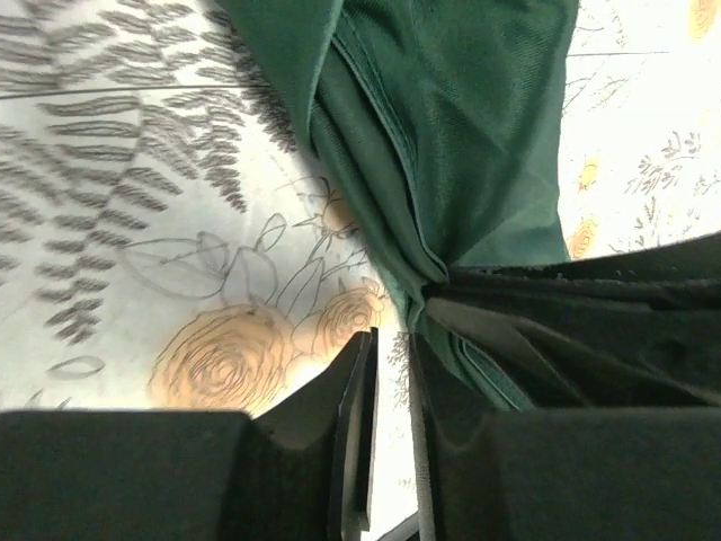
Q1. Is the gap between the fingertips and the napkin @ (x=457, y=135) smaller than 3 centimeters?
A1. no

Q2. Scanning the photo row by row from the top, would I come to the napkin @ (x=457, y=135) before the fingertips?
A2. yes

